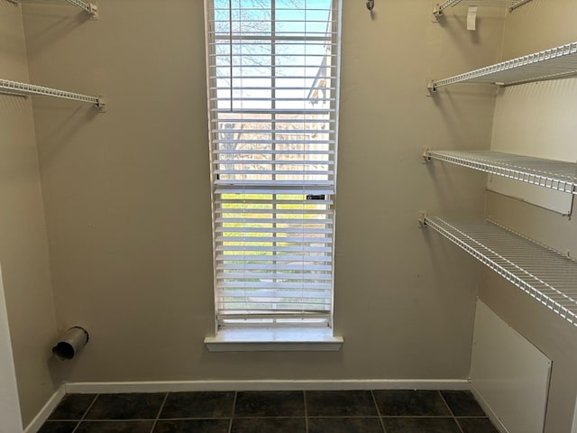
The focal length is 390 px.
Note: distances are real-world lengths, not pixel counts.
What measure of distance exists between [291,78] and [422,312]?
138 cm

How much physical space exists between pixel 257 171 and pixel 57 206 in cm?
100

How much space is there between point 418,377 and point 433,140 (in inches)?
50.2

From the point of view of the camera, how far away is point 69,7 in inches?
69.7

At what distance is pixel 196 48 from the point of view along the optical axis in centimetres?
181

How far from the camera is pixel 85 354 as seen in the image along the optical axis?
2.10 metres

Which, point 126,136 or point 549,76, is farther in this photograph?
point 126,136

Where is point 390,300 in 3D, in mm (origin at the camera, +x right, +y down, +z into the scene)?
(538, 443, 2072)

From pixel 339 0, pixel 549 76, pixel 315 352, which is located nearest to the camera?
pixel 549 76

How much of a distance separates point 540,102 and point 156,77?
165 centimetres

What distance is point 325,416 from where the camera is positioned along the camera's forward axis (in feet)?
6.46

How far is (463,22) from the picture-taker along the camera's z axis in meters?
1.82

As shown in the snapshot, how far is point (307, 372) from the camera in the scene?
2148mm

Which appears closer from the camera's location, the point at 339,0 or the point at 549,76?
the point at 549,76

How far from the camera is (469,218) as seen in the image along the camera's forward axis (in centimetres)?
199

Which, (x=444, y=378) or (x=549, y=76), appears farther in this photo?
(x=444, y=378)

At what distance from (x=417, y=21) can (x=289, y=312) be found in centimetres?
158

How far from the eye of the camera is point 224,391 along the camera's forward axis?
84.6 inches

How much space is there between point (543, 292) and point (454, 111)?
107 cm

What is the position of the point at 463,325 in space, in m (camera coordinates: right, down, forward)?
(0.94, 0.58, 2.11)

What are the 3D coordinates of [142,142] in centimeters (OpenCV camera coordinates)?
(-70, -35, 189)

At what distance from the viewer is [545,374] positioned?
4.94ft

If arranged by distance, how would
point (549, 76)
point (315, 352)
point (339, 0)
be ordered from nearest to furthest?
point (549, 76)
point (339, 0)
point (315, 352)
